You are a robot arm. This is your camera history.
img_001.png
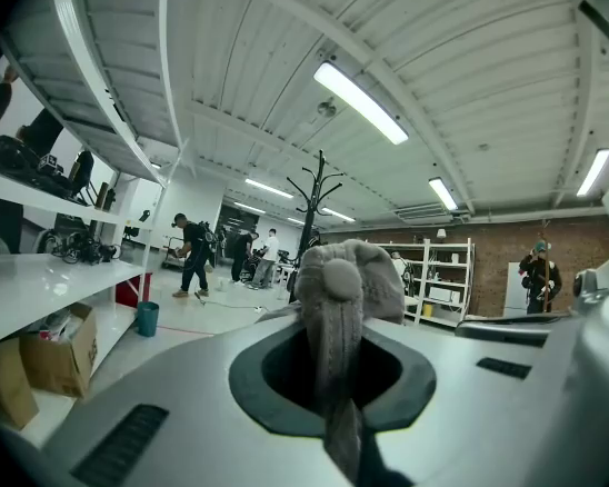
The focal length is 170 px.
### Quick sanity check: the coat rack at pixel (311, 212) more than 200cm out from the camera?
no

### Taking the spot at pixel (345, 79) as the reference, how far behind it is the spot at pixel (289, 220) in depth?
around 441cm

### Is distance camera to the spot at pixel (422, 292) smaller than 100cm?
no

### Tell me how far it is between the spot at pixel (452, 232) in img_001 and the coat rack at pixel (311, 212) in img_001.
around 406cm

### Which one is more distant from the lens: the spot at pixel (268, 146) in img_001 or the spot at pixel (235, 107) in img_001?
the spot at pixel (268, 146) in img_001

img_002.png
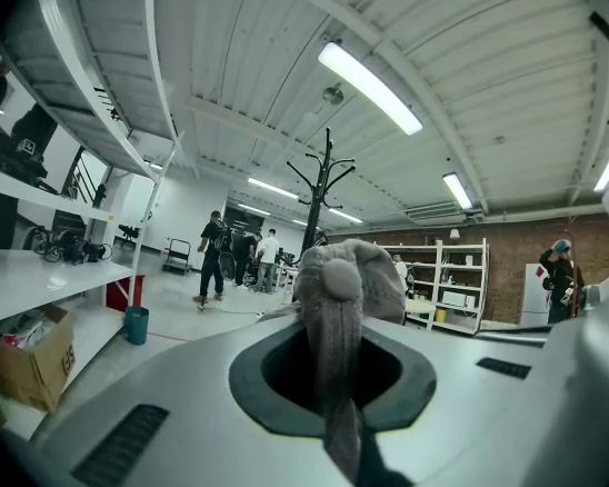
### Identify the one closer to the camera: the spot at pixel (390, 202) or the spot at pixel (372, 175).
the spot at pixel (372, 175)

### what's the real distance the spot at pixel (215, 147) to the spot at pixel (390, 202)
around 401cm

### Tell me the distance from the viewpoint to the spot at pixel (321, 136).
around 216cm

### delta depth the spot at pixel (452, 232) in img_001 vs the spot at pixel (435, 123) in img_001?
around 177cm

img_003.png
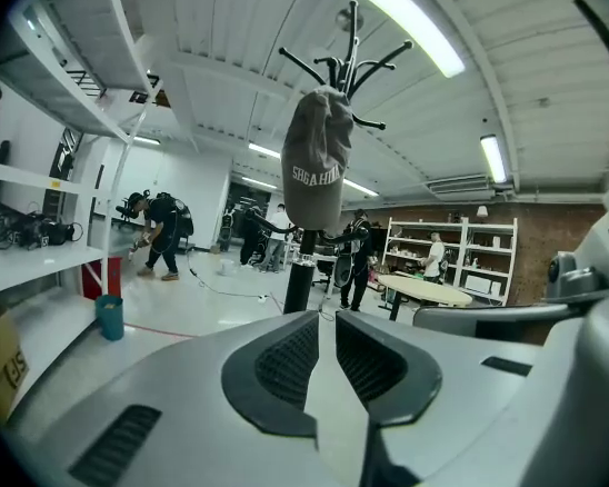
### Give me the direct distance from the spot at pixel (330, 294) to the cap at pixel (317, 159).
around 280cm

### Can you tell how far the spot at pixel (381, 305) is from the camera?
around 285cm

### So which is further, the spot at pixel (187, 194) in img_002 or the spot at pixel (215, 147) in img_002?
the spot at pixel (187, 194) in img_002

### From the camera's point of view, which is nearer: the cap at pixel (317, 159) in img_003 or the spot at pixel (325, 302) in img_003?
the cap at pixel (317, 159) in img_003

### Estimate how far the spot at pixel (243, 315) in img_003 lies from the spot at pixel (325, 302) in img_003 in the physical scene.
around 130cm

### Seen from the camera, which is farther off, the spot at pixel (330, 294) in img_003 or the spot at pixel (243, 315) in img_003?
the spot at pixel (330, 294) in img_003

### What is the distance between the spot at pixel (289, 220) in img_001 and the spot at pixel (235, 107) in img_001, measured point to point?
around 372cm

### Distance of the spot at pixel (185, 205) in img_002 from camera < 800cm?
yes

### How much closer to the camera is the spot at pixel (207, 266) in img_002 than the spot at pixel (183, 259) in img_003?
57cm

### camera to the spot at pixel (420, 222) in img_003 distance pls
around 323cm

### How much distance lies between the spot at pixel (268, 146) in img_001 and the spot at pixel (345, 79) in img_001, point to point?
around 169cm

